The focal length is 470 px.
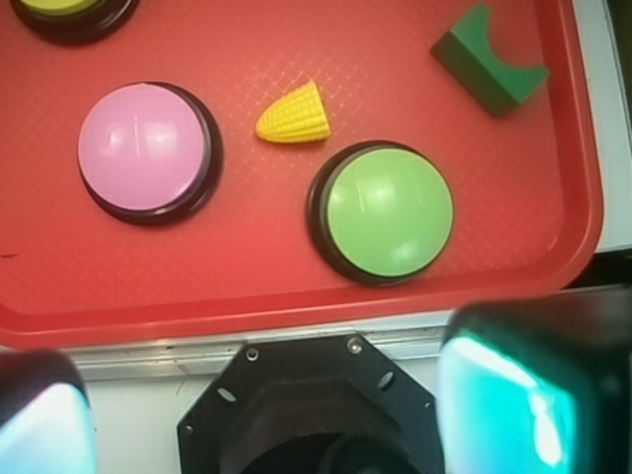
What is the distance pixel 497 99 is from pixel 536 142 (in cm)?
4.7

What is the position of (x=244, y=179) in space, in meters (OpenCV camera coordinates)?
(-0.045, -0.036, 0.289)

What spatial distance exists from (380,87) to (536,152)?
11.3cm

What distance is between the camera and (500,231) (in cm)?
31.0

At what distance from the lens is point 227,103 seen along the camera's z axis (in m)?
0.288

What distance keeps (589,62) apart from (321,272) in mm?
235

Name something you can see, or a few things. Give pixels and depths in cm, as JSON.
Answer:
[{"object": "pink button", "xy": [138, 149], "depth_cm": 25.3}]

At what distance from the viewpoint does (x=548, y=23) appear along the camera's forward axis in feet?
1.011

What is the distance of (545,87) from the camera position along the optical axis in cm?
31.4

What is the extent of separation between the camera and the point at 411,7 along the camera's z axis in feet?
1.001

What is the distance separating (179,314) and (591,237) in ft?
0.852

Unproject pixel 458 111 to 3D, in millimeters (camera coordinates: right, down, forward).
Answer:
(93, -82, 307)

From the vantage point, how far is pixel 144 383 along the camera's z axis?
280 mm

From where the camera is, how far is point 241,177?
11.38 inches

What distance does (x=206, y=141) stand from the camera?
26.2 cm
